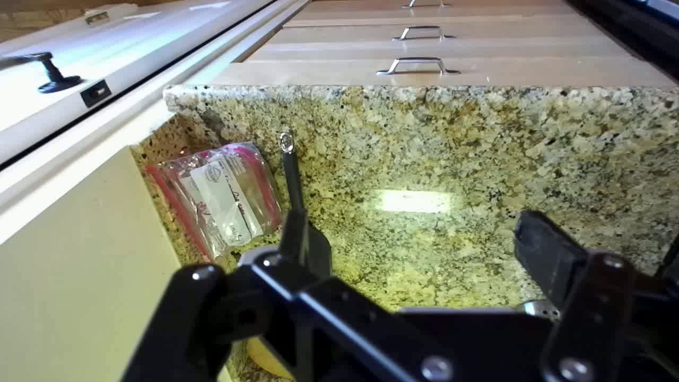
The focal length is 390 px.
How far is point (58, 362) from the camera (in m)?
0.43
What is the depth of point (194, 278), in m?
0.10
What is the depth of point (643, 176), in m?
0.53
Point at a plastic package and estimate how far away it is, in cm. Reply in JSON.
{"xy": [215, 182], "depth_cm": 58.5}
